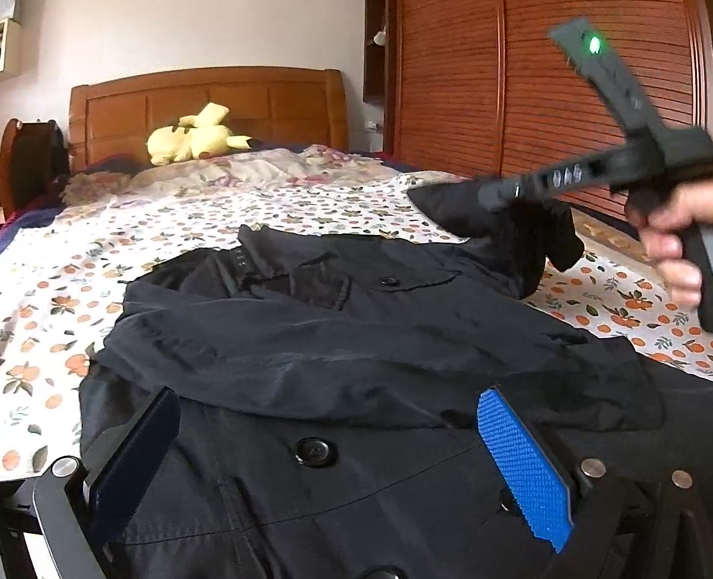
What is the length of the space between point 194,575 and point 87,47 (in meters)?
2.158

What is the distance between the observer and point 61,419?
214 millimetres

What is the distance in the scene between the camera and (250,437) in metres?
0.224

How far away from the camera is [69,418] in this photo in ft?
0.713

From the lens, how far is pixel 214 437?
0.724ft

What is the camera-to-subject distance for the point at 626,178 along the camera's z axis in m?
0.145

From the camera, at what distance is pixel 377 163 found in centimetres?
155.3

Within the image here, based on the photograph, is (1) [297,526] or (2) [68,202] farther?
(2) [68,202]

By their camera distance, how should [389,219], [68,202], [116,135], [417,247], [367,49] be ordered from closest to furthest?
[417,247], [389,219], [68,202], [116,135], [367,49]

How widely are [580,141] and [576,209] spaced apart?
242 millimetres

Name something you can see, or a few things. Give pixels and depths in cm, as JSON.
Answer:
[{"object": "bed", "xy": [33, 315], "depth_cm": 33.2}, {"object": "wooden headboard", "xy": [205, 86], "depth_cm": 152.5}, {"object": "black coat", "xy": [331, 362], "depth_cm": 27.6}, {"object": "yellow plush toy", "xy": [194, 142], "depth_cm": 141.3}, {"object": "slatted brown wardrobe", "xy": [540, 53], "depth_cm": 85.2}]

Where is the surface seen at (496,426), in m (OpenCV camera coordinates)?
(0.043, 0.041, 0.100)

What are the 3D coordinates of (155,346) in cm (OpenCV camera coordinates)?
(-17.6, 5.1, 28.6)

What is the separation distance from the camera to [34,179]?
0.894m

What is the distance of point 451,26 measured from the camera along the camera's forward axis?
1164 mm

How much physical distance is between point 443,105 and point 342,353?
137.3 centimetres

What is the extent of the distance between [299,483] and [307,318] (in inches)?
7.01

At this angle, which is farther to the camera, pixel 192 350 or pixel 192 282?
pixel 192 282
